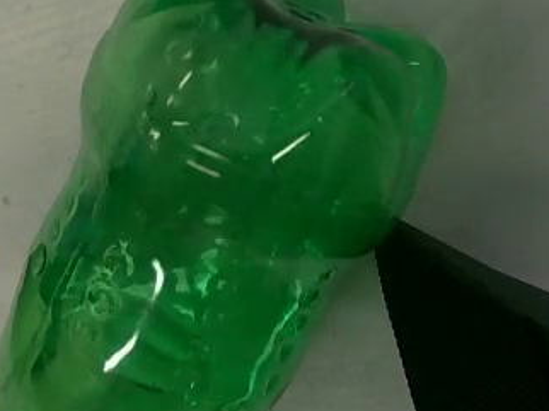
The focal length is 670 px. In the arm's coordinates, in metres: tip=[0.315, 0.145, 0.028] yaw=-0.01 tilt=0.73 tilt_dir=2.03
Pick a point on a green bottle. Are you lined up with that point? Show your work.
Green bottle: at (260, 127)
Spot straight below the gripper: (181, 227)
Gap right in the image ≈ 0.027 m
Gap up in the image ≈ 0.031 m
Image right, in the arm's axes = (cos(yaw), sin(yaw)) = (cos(-0.01), sin(-0.01)) = (1.000, -0.010)
Image up, in the arm's axes = (-sin(yaw), cos(yaw)) = (0.010, 1.000)
Move = gap right × image right + gap up × image up = 0.027 × (1.000, -0.010) + 0.031 × (0.010, 1.000) = (0.027, 0.031) m
Target = tip + move = (0.315, 0.145) + (0.027, 0.031) = (0.342, 0.176) m
Distance to move = √(0.027² + 0.031²) = 0.041 m
Lined up (within 0.02 m)? 0.041 ≥ 0.02, so no
